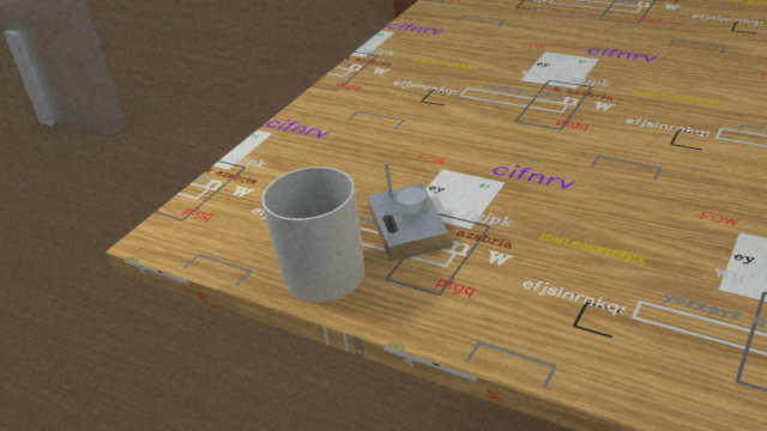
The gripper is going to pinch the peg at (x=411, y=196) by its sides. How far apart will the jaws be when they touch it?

1.3in

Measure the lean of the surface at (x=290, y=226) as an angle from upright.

0 deg

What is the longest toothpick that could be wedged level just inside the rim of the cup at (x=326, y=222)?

3.4in

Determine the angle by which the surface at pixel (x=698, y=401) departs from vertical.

90 deg

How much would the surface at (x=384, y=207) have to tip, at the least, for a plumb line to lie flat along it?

90 deg

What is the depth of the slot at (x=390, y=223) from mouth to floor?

0.7in

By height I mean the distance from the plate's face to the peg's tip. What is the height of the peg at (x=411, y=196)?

0.5in

